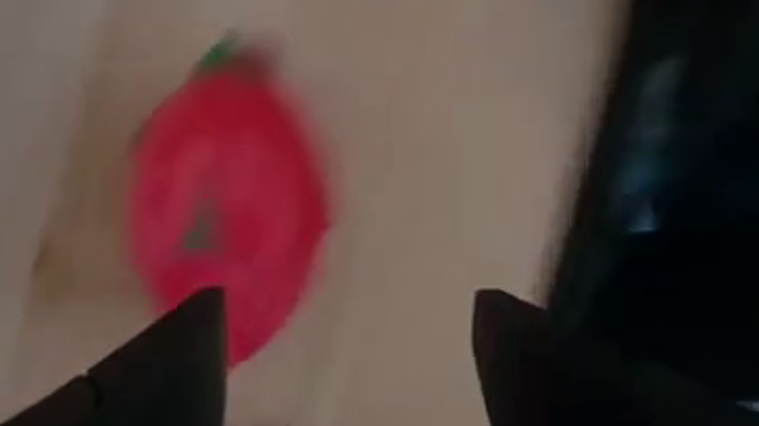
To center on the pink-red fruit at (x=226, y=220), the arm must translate left.
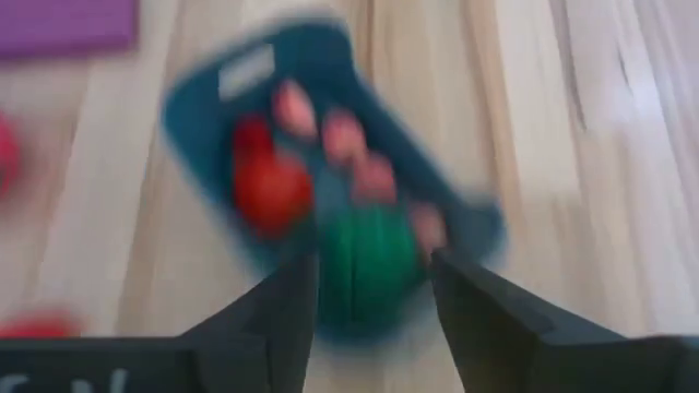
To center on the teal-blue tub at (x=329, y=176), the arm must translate left.
